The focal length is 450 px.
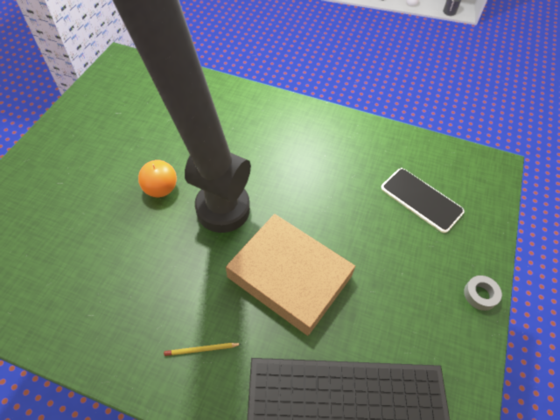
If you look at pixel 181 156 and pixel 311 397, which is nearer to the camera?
pixel 311 397

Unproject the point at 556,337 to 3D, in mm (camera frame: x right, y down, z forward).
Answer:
(857, 395, 1408)

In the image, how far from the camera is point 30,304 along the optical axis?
76.8 centimetres

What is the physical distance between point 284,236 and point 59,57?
118.5 cm

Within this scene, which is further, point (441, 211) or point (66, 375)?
point (441, 211)

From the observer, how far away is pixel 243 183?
31.40 inches

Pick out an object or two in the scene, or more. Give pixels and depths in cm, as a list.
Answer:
- box (290,273): 76.8 cm
- pen (199,349): 72.6 cm
- phone (423,199): 90.5 cm

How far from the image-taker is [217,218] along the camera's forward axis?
2.737 feet

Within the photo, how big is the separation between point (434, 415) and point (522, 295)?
0.990m

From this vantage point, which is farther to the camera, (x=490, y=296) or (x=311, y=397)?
(x=490, y=296)

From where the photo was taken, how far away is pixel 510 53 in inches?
86.55

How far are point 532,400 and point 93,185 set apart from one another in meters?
1.309

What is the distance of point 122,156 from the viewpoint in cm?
95.6

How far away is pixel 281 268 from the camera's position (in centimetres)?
77.3

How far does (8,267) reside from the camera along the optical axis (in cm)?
80.5

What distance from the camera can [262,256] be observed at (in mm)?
784

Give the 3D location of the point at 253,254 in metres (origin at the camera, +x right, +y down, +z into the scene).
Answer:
(-0.046, 0.077, 0.786)

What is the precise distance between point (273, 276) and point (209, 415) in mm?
233
